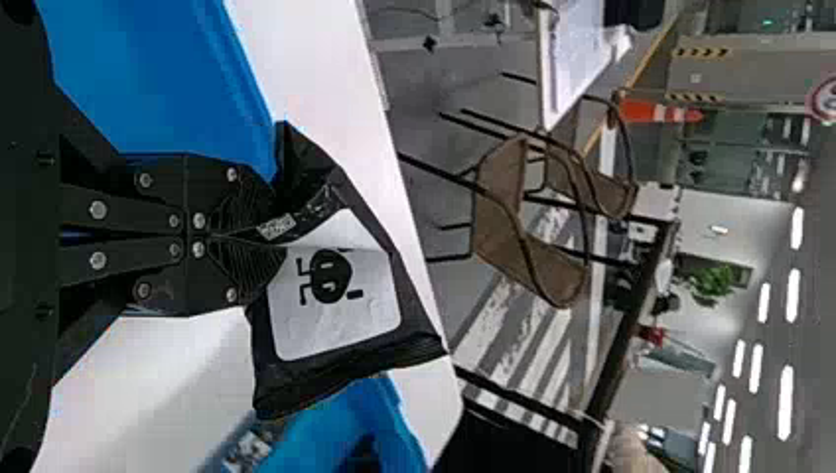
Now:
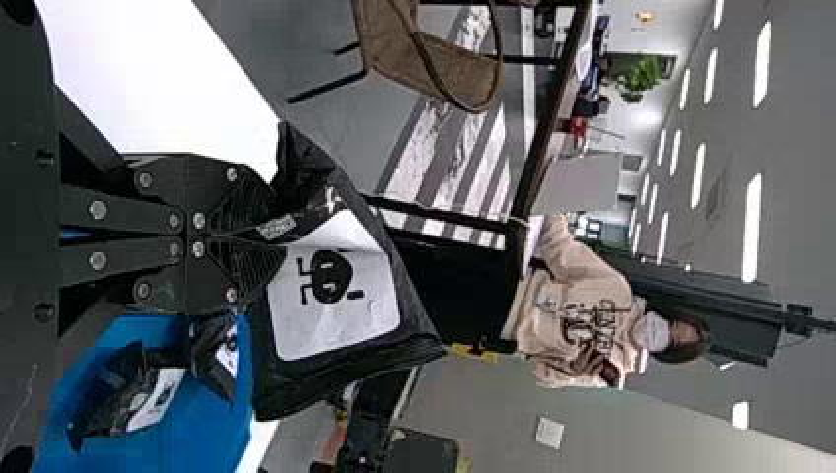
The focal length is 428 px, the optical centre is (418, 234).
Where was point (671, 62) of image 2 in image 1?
[747, 272]
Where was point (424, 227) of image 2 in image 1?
[479, 396]
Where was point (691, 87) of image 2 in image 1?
[771, 301]
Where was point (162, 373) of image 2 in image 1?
out of view
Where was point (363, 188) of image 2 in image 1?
hidden
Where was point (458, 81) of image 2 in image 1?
[548, 276]
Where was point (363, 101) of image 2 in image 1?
[451, 270]
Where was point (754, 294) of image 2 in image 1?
out of view
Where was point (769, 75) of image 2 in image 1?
out of view
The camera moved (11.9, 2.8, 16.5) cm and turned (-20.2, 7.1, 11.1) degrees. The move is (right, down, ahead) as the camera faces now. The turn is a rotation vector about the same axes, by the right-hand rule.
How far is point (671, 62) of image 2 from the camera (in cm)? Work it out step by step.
Same point in image 1: (747, 272)
Lens distortion: small
Without the rotation = (747, 272) rotated by (20.2, -7.1, -11.1) degrees = (671, 64)
Disparity in y = 64 - 62 = 2 px, too small to triangulate
Depth by eye ~ 806.6 cm
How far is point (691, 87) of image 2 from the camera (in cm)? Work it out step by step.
Same point in image 1: (771, 301)
Lens distortion: small
Without the rotation = (771, 301) rotated by (20.2, -7.1, -11.1) degrees = (691, 89)
Disparity in y = 89 - 87 = 2 px, too small to triangulate
Depth by eye ~ 796.7 cm
